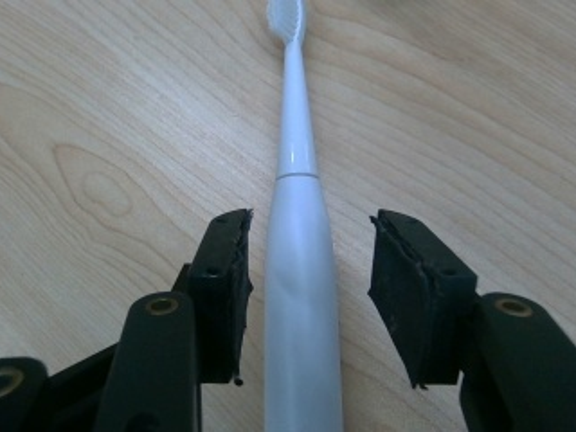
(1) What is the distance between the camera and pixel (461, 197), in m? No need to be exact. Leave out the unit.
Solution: 0.15
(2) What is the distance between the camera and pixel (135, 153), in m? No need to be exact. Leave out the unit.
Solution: 0.16
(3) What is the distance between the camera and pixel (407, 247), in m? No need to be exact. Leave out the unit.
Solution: 0.08
